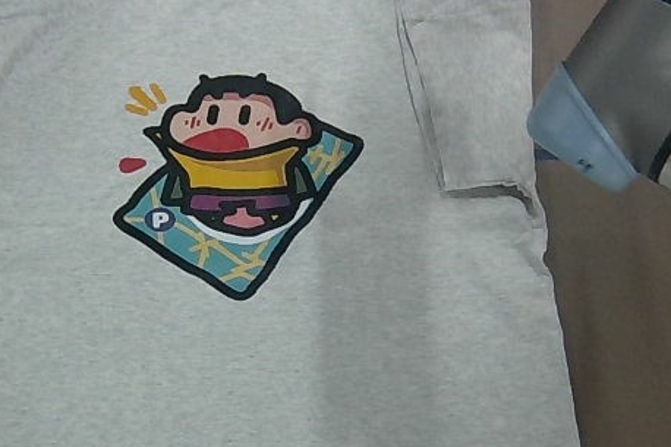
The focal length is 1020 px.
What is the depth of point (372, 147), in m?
0.900
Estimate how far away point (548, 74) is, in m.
0.932
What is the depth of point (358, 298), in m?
0.853
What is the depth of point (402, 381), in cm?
82.2
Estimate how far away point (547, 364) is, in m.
0.827
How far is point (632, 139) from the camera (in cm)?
59.5
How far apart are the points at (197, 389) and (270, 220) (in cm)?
15.6
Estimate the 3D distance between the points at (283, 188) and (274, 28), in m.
0.162
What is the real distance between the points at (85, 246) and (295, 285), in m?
0.179
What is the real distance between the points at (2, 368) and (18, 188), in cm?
16.2
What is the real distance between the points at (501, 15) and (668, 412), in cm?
38.2
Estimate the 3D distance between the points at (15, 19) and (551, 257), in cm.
52.5
